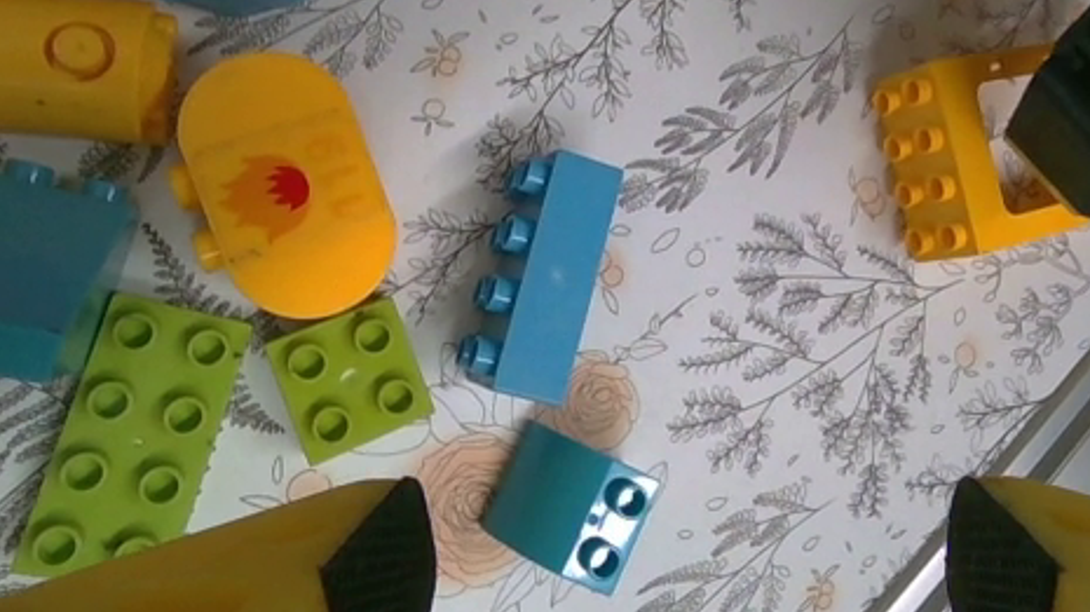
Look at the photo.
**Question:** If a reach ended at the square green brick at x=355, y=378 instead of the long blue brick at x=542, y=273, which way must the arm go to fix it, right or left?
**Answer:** Right

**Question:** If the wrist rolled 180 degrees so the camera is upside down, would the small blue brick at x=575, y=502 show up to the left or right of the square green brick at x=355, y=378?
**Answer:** Left

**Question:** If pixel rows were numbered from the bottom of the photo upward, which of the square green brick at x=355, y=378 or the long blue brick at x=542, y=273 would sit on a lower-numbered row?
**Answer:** The square green brick

